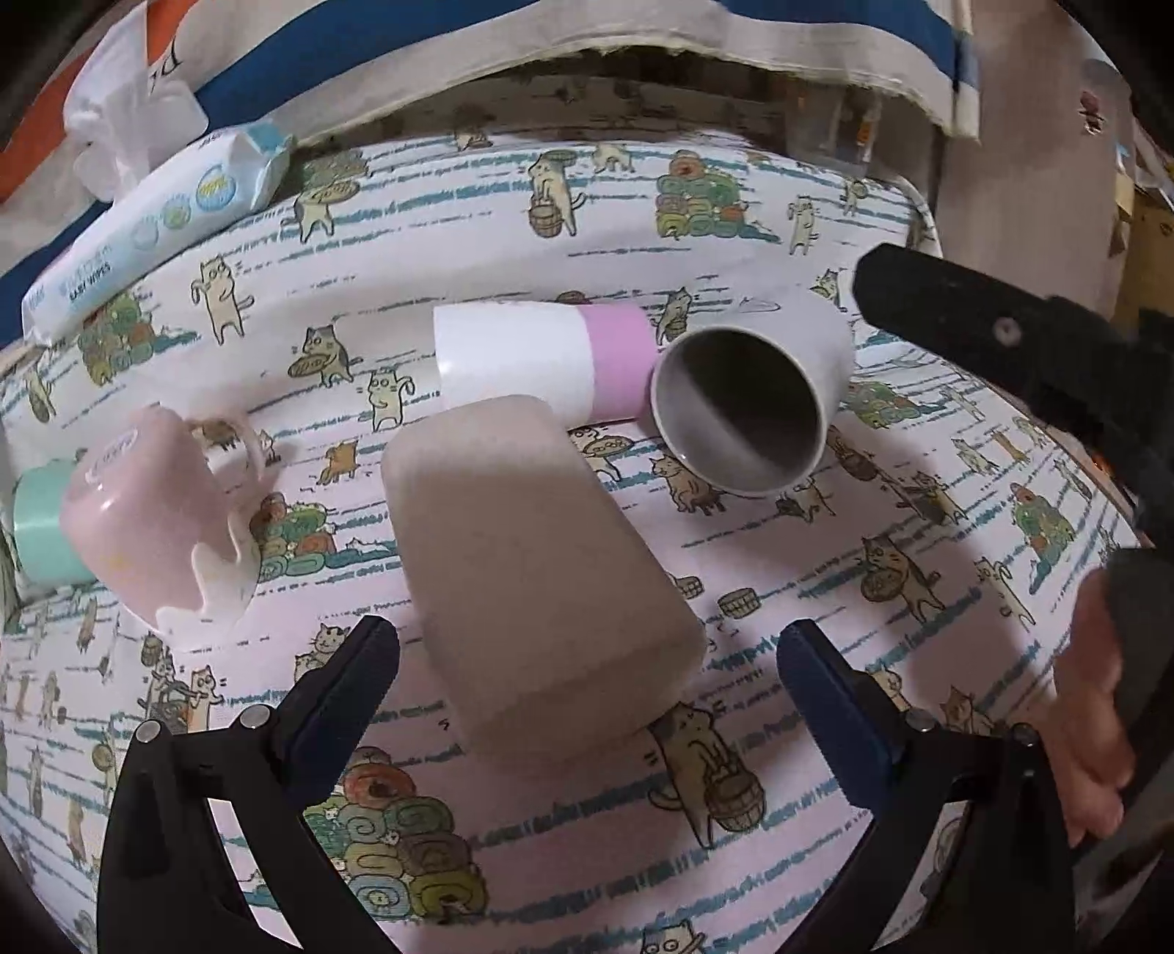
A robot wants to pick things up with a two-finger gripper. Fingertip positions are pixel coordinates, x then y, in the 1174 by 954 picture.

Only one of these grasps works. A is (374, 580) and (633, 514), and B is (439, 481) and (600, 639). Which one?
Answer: A

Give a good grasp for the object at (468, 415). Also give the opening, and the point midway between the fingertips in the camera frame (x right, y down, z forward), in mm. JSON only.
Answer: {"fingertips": [[402, 661], [623, 518]], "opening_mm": 85, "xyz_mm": [-20, 29, 134]}

